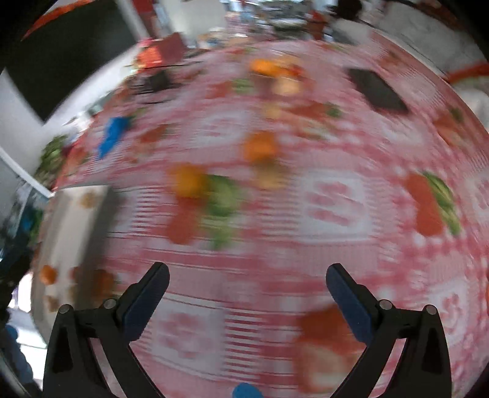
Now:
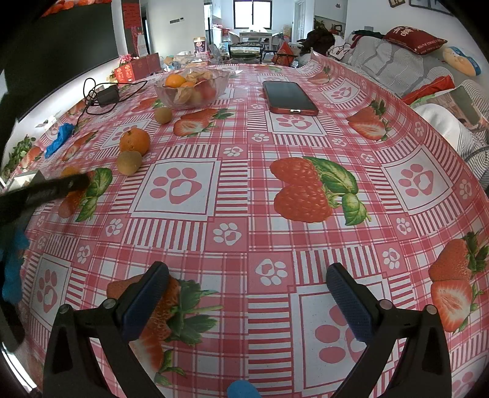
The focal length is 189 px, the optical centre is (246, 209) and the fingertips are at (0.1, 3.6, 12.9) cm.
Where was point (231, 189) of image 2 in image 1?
[383, 208]
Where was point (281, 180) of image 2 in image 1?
[413, 198]
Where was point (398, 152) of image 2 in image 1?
[472, 164]
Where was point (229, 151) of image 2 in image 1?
[363, 161]
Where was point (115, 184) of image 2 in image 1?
[252, 200]
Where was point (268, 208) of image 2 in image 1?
[412, 227]
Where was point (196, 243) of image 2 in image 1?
[372, 265]
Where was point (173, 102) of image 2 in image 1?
[270, 91]
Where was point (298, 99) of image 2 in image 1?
[389, 95]
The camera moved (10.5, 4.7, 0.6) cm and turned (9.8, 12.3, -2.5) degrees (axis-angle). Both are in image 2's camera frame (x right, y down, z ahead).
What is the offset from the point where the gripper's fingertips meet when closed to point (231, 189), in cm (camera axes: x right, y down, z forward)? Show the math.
Same point in image 1: (383, 208)
Lens distortion: too large to triangulate
Estimated depth ≈ 15.5 cm
Right of the camera = (x − centre x) × depth / focal length = (231 − 246) × 15.5 / 189 = -1.2 cm
Down from the camera = (y − centre y) × depth / focal length = (189 − 209) × 15.5 / 189 = -1.6 cm
Offset = (right, down, depth) − fingertips = (-1.2, -1.6, 15.5) − (0.1, 3.6, 12.9) = (-1.3, -5.2, 2.6) cm
Between the fingers? no
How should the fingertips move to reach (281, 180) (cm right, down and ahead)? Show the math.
Same point in image 1: (413, 198)
Lens distortion: too large to triangulate
Estimated depth ≈ 16.1 cm
Right of the camera = (x − centre x) × depth / focal length = (281 − 246) × 16.1 / 189 = 3.0 cm
Down from the camera = (y − centre y) × depth / focal length = (180 − 209) × 16.1 / 189 = -2.5 cm
Offset = (right, down, depth) − fingertips = (3.0, -2.5, 16.1) − (0.1, 3.6, 12.9) = (2.9, -6.1, 3.2) cm
Between the fingers? no
